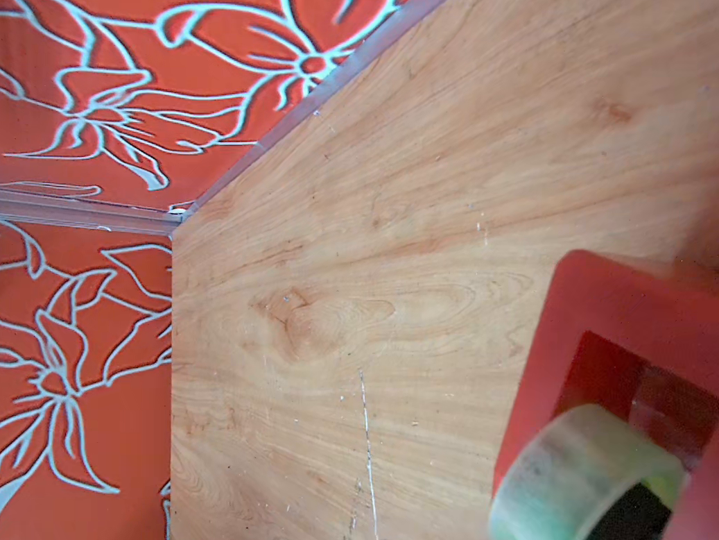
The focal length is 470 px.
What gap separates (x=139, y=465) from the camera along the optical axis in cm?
74.0

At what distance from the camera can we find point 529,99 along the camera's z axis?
8.44 inches

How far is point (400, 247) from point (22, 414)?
0.669m

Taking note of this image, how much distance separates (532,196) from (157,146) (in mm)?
433

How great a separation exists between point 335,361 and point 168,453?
0.558 meters

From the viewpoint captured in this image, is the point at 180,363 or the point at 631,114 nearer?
the point at 631,114

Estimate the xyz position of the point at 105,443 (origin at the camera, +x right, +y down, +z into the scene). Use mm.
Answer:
(-395, 254, 719)

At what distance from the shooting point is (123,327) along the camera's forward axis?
75.2cm

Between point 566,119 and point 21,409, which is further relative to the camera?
point 21,409

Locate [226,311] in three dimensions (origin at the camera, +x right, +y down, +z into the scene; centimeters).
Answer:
(-16.0, 4.9, 56.4)

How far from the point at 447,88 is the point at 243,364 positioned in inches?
14.14

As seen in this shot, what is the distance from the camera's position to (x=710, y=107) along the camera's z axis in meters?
0.152

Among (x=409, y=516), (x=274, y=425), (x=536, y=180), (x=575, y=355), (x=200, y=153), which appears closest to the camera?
(x=575, y=355)

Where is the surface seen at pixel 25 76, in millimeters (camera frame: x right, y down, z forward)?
(-269, -144, 396)

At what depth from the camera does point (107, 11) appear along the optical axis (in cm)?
32.2

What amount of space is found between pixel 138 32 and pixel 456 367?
303 millimetres

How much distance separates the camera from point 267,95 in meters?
0.412

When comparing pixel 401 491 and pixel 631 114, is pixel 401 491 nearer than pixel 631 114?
No

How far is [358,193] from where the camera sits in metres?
0.334

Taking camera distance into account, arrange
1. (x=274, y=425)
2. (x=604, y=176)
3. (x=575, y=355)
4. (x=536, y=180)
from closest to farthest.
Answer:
1. (x=575, y=355)
2. (x=604, y=176)
3. (x=536, y=180)
4. (x=274, y=425)

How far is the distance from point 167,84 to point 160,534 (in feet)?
2.182

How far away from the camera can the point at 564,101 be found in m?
0.199

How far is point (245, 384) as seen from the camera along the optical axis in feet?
1.654
